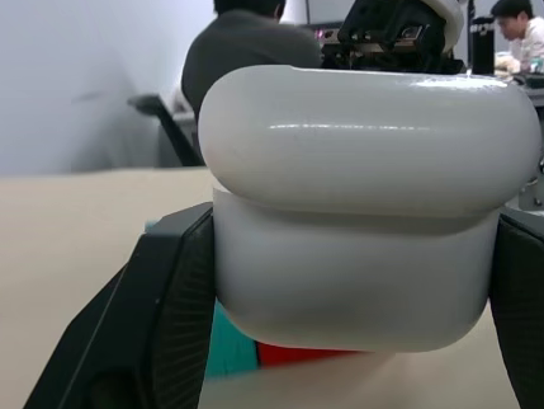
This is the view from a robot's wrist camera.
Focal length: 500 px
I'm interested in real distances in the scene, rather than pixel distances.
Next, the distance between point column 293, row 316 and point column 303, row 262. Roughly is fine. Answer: 11 mm
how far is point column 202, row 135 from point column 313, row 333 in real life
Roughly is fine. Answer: 39 mm
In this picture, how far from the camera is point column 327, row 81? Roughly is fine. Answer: 80 mm
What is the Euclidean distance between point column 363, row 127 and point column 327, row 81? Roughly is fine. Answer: 11 mm
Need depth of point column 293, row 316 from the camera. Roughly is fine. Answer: 86 mm
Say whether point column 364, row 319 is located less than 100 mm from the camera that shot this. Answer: yes
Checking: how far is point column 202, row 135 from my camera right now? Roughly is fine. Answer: 82 mm
